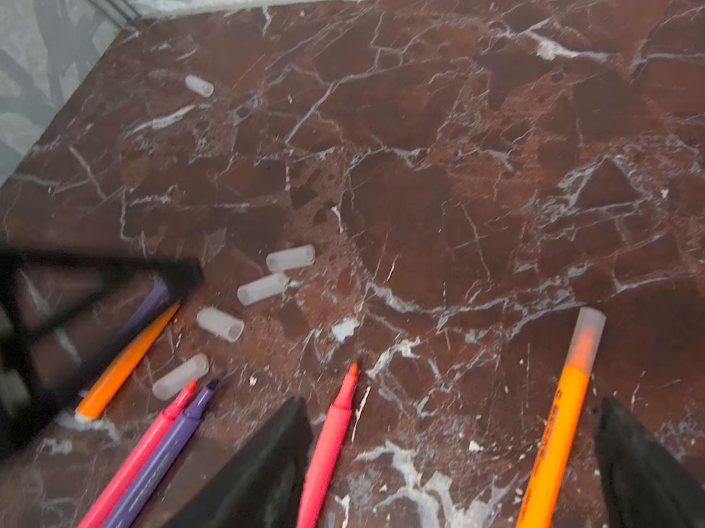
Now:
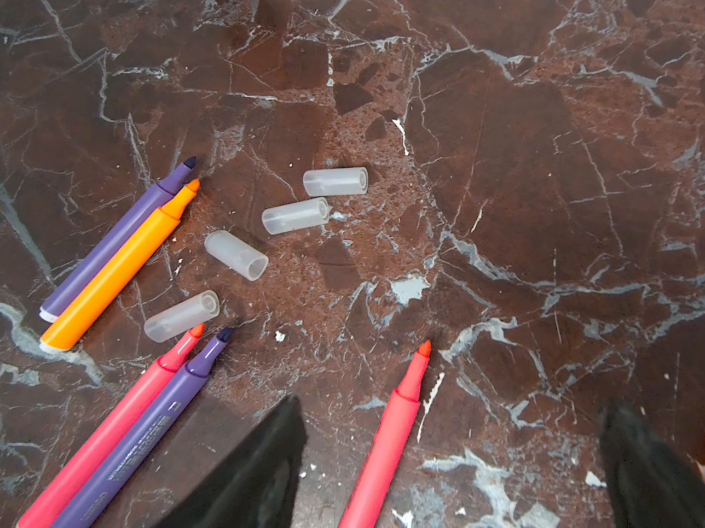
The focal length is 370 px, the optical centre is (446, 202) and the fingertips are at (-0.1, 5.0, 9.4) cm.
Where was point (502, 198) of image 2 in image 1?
[407, 252]
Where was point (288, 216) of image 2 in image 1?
[256, 289]
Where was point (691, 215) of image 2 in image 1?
[534, 244]
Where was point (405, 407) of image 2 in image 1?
[340, 414]
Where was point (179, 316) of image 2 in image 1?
[179, 376]
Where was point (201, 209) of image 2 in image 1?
[195, 294]
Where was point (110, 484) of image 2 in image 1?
[128, 514]
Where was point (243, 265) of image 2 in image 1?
[225, 330]
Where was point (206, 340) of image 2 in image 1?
[198, 391]
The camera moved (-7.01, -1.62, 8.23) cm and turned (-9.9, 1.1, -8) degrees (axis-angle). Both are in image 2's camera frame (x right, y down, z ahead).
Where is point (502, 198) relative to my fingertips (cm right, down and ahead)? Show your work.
Same point in image 1: (407, 252)
Lens distortion: small
Without the rotation = (407, 252) rotated by (9.9, -1.1, 8) degrees = (398, 182)
Shift in x = 398 - 502 = -104 px
Pixels from centre = 398 - 446 = -48 px
Depth = (focal length * move right - pixels from centre * move ahead) / shift = (370 * (-7.01) - (-48) * 8.23) / (-104) = (-2593.7 - (-395.04)) / (-104) = -2198.66 / (-104) = 21.1 cm
Right of the camera = (x - centre x) * depth / focal length = (502 - 446) * 21.1 / 370 = 3.2 cm
Down from the camera = (y - centre y) * depth / focal length = (198 - 202) * 21.1 / 370 = -0.2 cm
From the fingertips = (right, down, depth) - fingertips = (3.2, -0.2, 21.1) - (-0.1, 5.0, 9.4) = (3.3, -5.2, 11.7) cm
Between the fingers? no
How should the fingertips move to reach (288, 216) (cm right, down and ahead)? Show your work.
Same point in image 1: (256, 289)
Lens distortion: small
Without the rotation = (256, 289) rotated by (9.9, -1.1, 8) degrees = (245, 197)
Shift in x = 245 - 288 = -43 px
Pixels from centre = 245 - 446 = -201 px
Depth = (focal length * move right - pixels from centre * move ahead) / shift = (370 * (-7.01) - (-201) * 8.23) / (-43) = (-2593.7 - (-1654.23)) / (-43) = -939.47 / (-43) = 21.8 cm
Right of the camera = (x - centre x) * depth / focal length = (288 - 446) * 21.8 / 370 = -9.3 cm
Down from the camera = (y - centre y) * depth / focal length = (216 - 202) * 21.8 / 370 = 0.8 cm
From the fingertips = (right, down, depth) - fingertips = (-9.3, 0.8, 21.8) - (-0.1, 5.0, 9.4) = (-9.2, -4.2, 12.4) cm
Between the fingers? no
